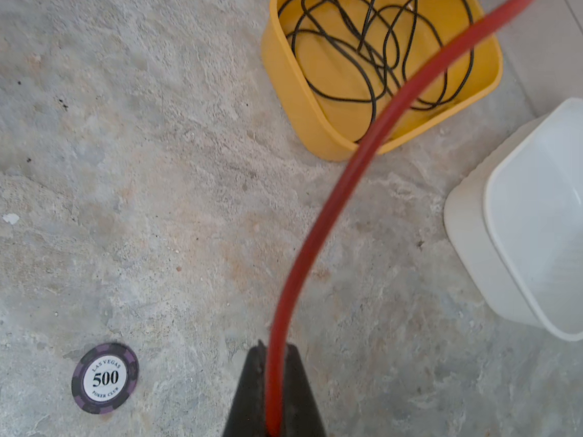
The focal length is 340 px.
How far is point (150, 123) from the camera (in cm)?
28.2
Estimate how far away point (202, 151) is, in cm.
29.1
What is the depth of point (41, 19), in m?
0.270
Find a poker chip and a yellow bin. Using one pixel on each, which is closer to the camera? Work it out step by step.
Poker chip: pixel (106, 373), depth ~ 23.1 cm
Yellow bin: pixel (328, 143), depth ~ 28.1 cm
Depths: 23.1 < 28.1
Closer to the camera: poker chip
